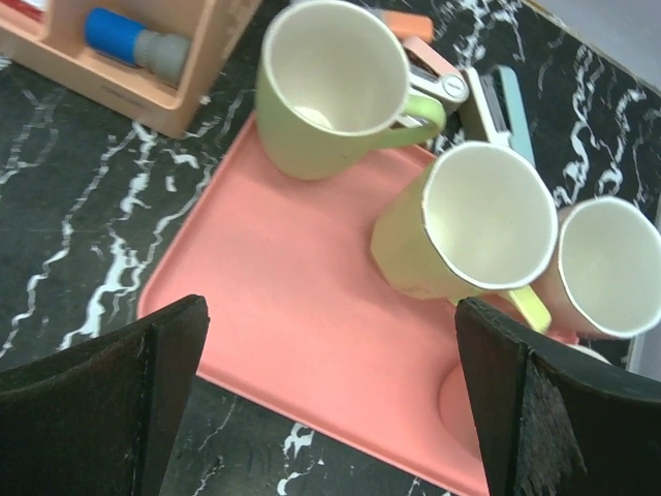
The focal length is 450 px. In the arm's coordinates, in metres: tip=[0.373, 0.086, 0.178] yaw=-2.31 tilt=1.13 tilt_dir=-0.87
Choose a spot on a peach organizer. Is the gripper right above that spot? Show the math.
Peach organizer: pixel (42, 45)
Where the gripper would land: (271, 334)
Gap right in the picture ≈ -0.142 m
Gap up in the picture ≈ 0.160 m
Picture right, in the arm's axes = (cos(yaw), sin(yaw)) = (cos(-2.31), sin(-2.31)) = (-0.674, -0.739)
Picture up, in the arm's axes = (-sin(yaw), cos(yaw)) = (0.739, -0.674)
Move = gap right * picture right + gap up * picture up = -0.142 * (-0.674, -0.739) + 0.160 * (0.739, -0.674) = (0.214, -0.003) m
New position = tip + move = (0.373, 0.086) + (0.214, -0.003) = (0.587, 0.083) m
Length of the move = sqrt(0.214^2 + (-0.003)^2) = 0.214 m
Lined up (within 0.02 m)? 0.214 >= 0.02, so no
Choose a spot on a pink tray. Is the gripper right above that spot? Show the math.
Pink tray: pixel (334, 350)
Where the gripper would land: (271, 334)
Gap right in the picture ≈ 0.044 m
Gap up in the picture ≈ -0.011 m
Picture right, in the arm's axes = (cos(yaw), sin(yaw)) = (cos(-2.31), sin(-2.31)) = (-0.674, -0.739)
Picture up, in the arm's axes = (-sin(yaw), cos(yaw)) = (0.739, -0.674)
Move = gap right * picture right + gap up * picture up = 0.044 * (-0.674, -0.739) + (-0.011) * (0.739, -0.674) = (-0.038, -0.025) m
New position = tip + move = (0.373, 0.086) + (-0.038, -0.025) = (0.335, 0.061) m
Length of the move = sqrt((-0.038)^2 + (-0.025)^2) = 0.045 m
Lined up (within 0.02 m)? 0.045 >= 0.02, so no
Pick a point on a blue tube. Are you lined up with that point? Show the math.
Blue tube: pixel (112, 31)
Where the gripper would land: (271, 334)
Gap right in the picture ≈ -0.112 m
Gap up in the picture ≈ 0.186 m
Picture right, in the arm's axes = (cos(yaw), sin(yaw)) = (cos(-2.31), sin(-2.31)) = (-0.674, -0.739)
Picture up, in the arm's axes = (-sin(yaw), cos(yaw)) = (0.739, -0.674)
Move = gap right * picture right + gap up * picture up = -0.112 * (-0.674, -0.739) + 0.186 * (0.739, -0.674) = (0.213, -0.043) m
New position = tip + move = (0.373, 0.086) + (0.213, -0.043) = (0.586, 0.043) m
Length of the move = sqrt(0.213^2 + (-0.043)^2) = 0.217 m
Lined up (within 0.02 m)? 0.217 >= 0.02, so no
